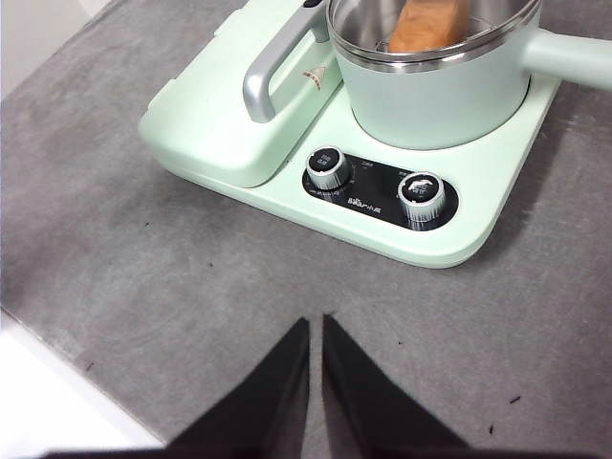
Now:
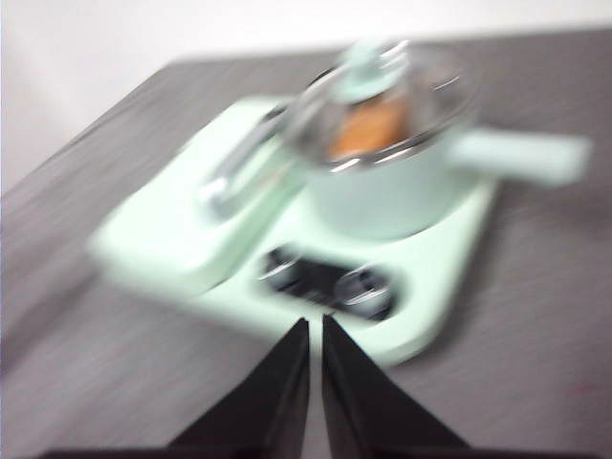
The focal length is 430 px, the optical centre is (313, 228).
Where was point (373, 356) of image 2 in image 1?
[417, 264]
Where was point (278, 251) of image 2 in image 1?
[324, 154]
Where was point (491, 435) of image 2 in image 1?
[525, 342]
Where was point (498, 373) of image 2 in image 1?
[538, 286]
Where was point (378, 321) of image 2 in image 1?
[426, 229]
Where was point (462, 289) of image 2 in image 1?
[509, 202]
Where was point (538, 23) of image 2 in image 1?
out of view
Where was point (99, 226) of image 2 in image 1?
[132, 116]
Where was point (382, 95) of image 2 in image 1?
out of view
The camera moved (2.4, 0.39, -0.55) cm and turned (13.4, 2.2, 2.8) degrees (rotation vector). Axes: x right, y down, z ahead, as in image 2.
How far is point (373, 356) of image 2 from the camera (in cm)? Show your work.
Same point in image 1: (417, 264)
Lens distortion: small
With the camera's turn undone = (417, 264) rotated by (-13.4, -2.2, -2.8) degrees = (408, 363)
Disparity in x = 408 - 373 = 35 px
Pixels from centre = 408 - 313 = 95 px
Depth = (focal length * move right - pixels from centre * move ahead) / disparity = (430 * 2.4 - 95 * (-0.55)) / 35 = (1032 - (-52.25)) / 35 = 1084.25 / 35 = 31.0 cm
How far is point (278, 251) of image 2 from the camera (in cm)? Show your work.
Same point in image 1: (324, 154)
Lens distortion: small
With the camera's turn undone = (324, 154) rotated by (-13.4, -2.2, -2.8) degrees = (306, 255)
Disparity in x = 306 - 278 = 28 px
Pixels from centre = 306 - 313 = -7 px
Depth = (focal length * move right - pixels from centre * move ahead) / disparity = (430 * 2.4 - (-7) * (-0.55)) / 28 = (1032 - 3.85) / 28 = 1028.15 / 28 = 36.7 cm
